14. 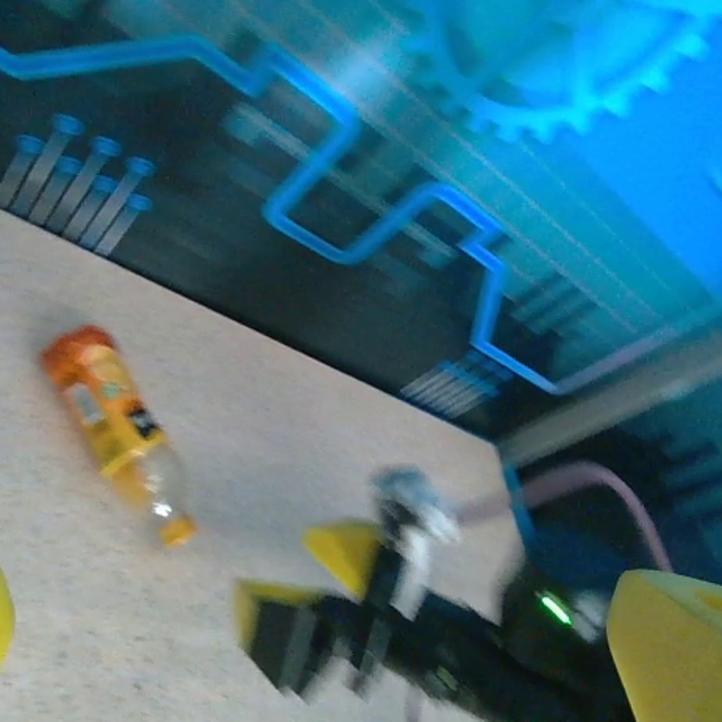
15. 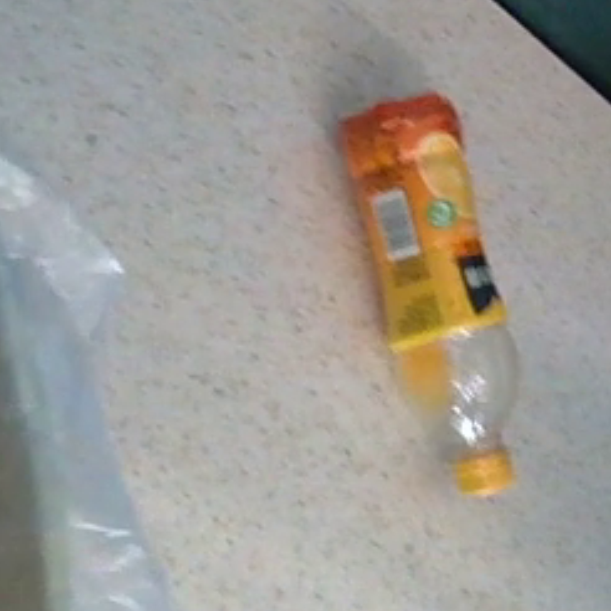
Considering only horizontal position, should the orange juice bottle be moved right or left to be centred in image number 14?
right
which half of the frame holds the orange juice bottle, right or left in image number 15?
right
